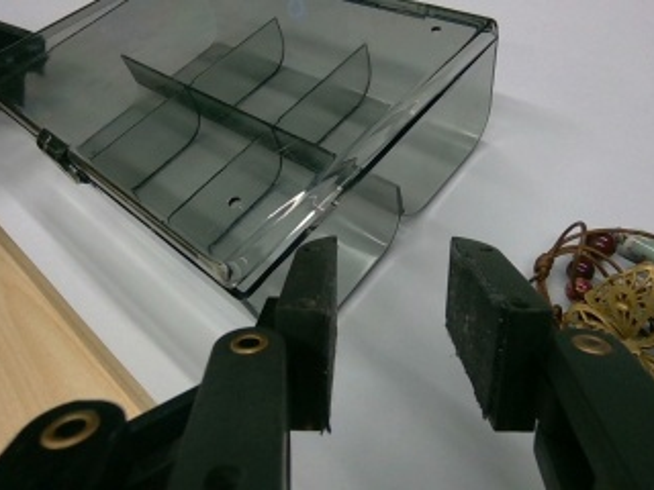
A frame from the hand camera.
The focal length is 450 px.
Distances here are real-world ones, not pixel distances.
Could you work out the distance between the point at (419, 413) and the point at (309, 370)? approx 69 millimeters
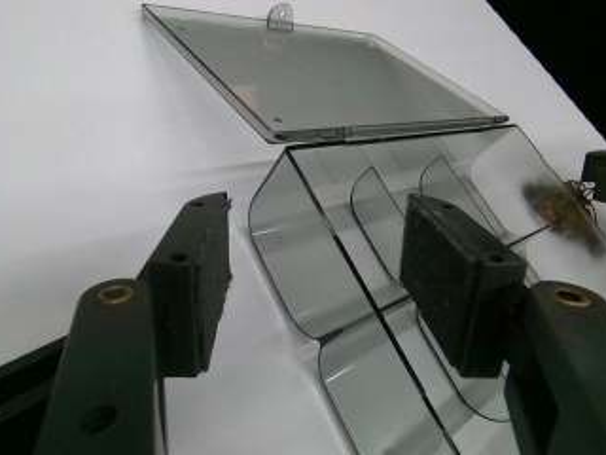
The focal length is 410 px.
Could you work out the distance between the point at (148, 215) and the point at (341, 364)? approx 88 millimeters
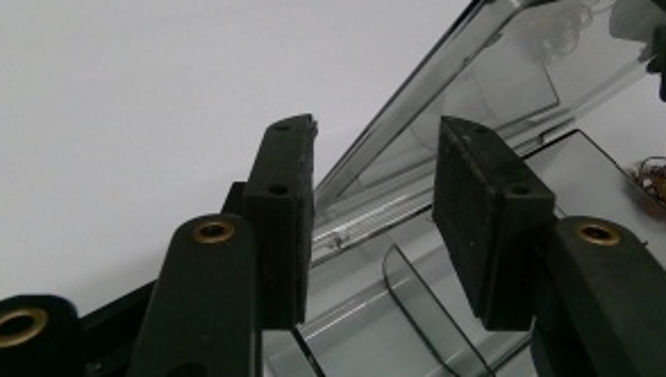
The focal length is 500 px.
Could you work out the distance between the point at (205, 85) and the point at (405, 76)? approx 125 millimeters
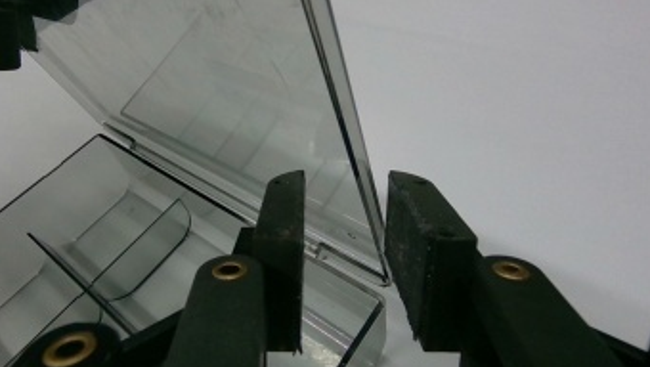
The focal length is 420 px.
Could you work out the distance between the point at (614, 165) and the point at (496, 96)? approx 75 millimeters
